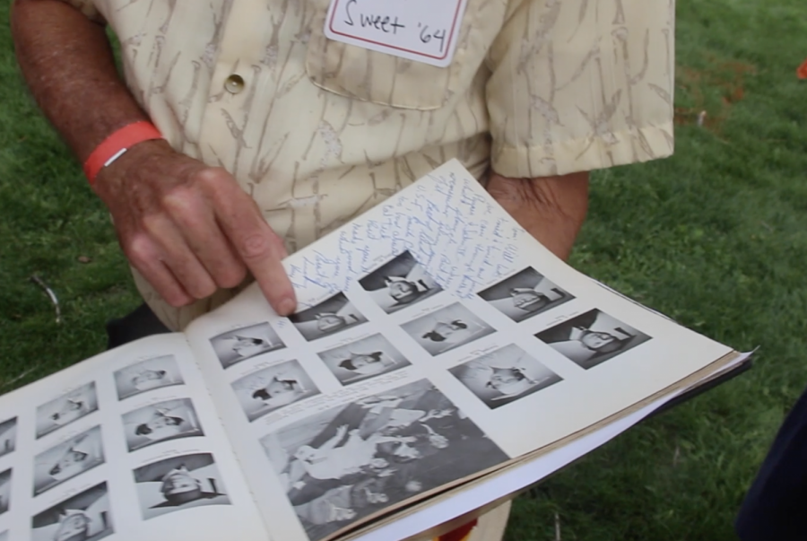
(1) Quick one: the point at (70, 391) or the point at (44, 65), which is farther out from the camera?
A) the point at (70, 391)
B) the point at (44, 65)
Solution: B
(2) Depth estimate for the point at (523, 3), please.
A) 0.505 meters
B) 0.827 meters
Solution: B
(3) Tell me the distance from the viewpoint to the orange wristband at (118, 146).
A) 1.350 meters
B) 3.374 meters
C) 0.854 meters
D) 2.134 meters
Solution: C
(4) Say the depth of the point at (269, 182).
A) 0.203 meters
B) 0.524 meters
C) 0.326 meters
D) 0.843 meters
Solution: D
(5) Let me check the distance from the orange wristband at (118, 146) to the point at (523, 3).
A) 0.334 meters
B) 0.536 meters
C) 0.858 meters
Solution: A
